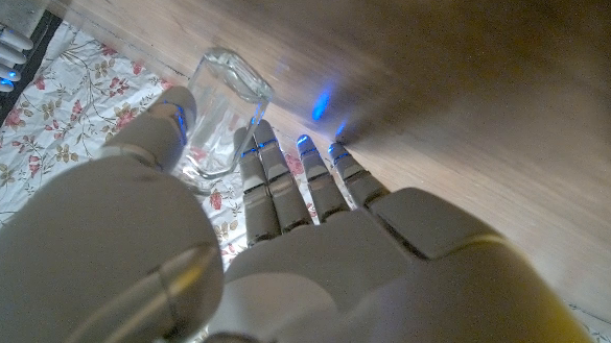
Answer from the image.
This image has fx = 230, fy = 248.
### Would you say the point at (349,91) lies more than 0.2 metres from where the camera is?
No.

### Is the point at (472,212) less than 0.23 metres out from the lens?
Yes.

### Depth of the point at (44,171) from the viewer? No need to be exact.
About 0.58 metres.

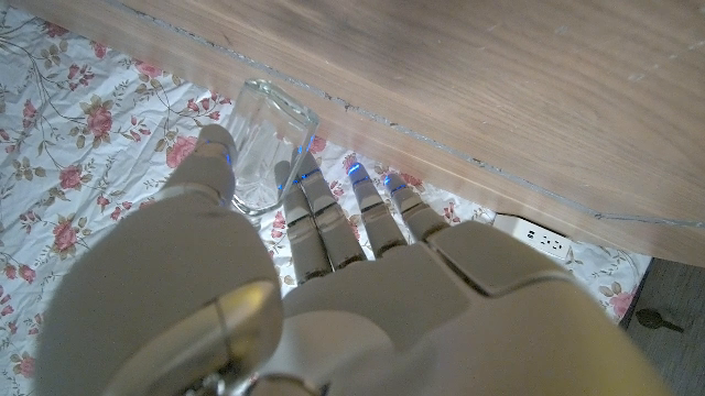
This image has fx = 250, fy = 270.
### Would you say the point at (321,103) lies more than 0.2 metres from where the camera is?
Yes.

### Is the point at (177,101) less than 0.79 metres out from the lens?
Yes.

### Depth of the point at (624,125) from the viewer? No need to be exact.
About 0.15 metres.

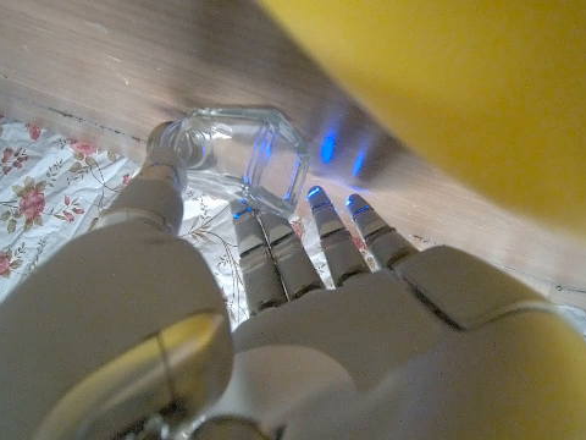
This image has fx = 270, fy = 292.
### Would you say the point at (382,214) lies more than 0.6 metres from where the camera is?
No.

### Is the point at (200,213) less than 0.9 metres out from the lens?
Yes.

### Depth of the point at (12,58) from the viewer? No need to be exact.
About 0.18 metres.

